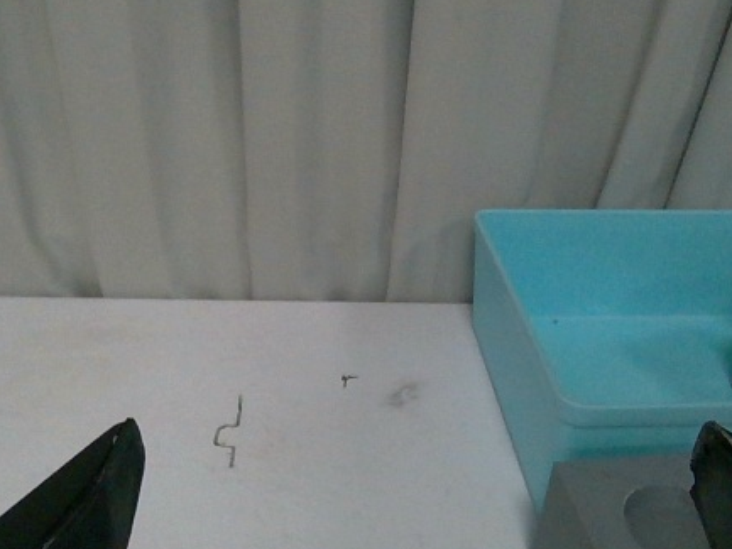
distance between point x=372, y=423 and the box located at x=665, y=320:
11.5 inches.
Euclidean point x=533, y=151–point x=152, y=277:
13.3 inches.
3D dist point x=41, y=149 to point x=342, y=499:
13.9 inches.
nearest to cam (point x=152, y=277|point x=372, y=423):
Point x=372, y=423.
point x=327, y=149 camera depth:
20.4 inches.
the box located at x=665, y=320 depth from viewpoint:
23.6 inches.
sensor-to-point x=342, y=499 distance:
16.4 inches.
